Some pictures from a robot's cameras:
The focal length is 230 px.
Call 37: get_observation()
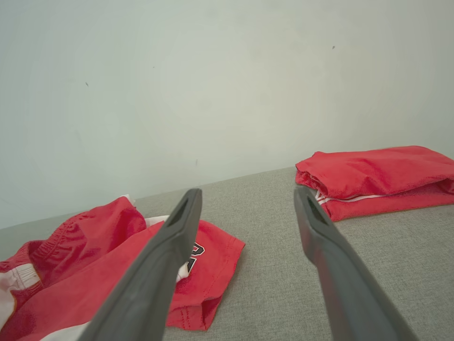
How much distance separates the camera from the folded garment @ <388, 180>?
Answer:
It's about 265 mm away.
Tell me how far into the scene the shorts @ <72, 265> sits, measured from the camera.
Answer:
The shorts @ <72, 265> sits about 303 mm away.
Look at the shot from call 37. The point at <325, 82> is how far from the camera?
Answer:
It's 525 mm away.
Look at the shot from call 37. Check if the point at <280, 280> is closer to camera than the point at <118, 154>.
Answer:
yes
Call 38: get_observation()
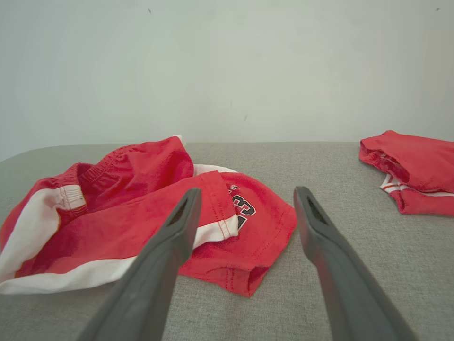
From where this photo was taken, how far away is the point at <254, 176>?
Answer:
The camera is 311 mm from the point at <254, 176>.
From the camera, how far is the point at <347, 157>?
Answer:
Looks like 330 mm.
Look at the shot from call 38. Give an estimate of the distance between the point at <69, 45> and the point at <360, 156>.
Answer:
About 716 mm.
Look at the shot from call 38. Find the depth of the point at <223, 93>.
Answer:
I'd estimate 567 mm.
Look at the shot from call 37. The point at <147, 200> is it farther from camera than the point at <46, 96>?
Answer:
no
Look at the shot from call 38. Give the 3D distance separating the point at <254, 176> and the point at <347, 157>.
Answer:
About 148 mm.
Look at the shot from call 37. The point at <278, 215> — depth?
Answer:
298 mm, roughly.
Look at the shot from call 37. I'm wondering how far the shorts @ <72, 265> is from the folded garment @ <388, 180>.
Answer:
The distance is about 413 mm.
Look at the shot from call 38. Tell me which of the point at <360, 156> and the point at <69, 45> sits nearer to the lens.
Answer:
The point at <360, 156>, I think.
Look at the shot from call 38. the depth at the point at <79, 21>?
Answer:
591 mm from the camera.
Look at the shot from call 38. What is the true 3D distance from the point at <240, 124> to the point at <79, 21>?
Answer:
440 mm or so.
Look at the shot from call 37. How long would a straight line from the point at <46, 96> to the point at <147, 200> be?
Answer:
Somewhere around 382 mm.
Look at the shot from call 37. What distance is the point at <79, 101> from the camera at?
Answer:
Close to 596 mm.
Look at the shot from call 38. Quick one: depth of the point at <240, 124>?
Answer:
That's 590 mm.
